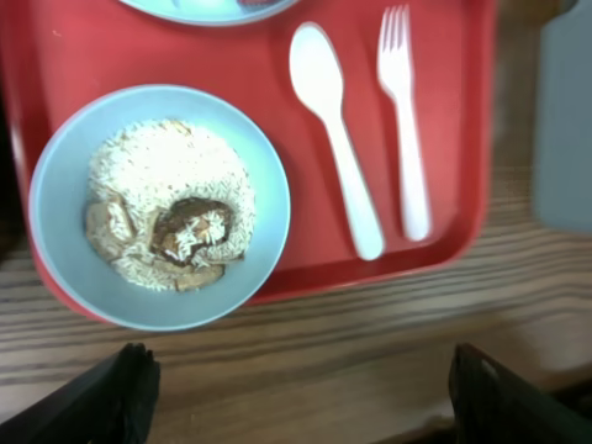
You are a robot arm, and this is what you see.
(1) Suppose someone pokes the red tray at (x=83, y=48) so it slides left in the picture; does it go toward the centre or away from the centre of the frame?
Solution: Away from the centre
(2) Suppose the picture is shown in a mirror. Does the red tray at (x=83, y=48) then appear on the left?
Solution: No
